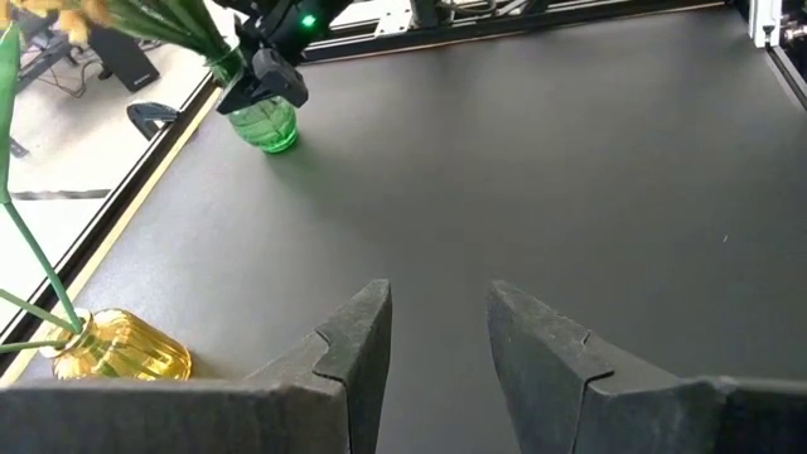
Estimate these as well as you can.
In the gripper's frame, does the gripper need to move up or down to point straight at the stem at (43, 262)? Down
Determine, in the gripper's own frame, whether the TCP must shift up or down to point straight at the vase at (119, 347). Down
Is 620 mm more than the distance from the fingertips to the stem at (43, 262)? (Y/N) Y
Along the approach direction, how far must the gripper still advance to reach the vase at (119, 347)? 0.15 m
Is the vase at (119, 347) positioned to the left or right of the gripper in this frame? Left
